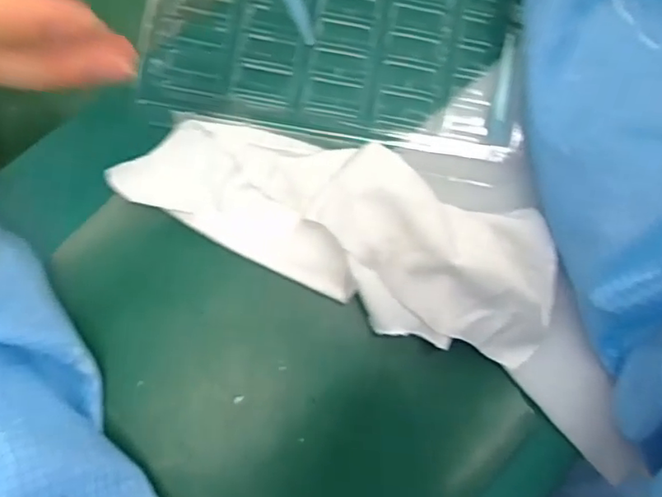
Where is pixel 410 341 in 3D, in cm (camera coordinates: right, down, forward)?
(4.5, 5.3, 33.3)

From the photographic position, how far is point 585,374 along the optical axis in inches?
12.95

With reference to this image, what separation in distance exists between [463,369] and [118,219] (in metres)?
0.210

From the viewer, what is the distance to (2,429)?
0.266 m

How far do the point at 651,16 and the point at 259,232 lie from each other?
0.242m

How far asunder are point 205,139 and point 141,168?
40mm

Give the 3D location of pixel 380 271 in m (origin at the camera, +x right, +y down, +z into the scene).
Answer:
(0.027, 0.013, 0.317)

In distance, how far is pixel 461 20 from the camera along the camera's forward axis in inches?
13.69

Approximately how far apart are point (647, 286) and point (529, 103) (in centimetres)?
11.5

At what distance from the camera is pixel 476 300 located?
315 millimetres

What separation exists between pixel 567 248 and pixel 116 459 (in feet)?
0.858

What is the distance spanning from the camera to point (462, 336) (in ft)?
1.072

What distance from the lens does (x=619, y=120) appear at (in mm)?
303

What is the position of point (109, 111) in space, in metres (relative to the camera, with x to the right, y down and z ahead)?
(-0.127, -0.079, 0.339)

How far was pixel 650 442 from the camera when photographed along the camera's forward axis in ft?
0.951

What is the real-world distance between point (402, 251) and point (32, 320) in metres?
0.187

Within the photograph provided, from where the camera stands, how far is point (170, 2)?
0.331 meters

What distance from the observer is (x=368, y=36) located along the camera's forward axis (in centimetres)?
34.3
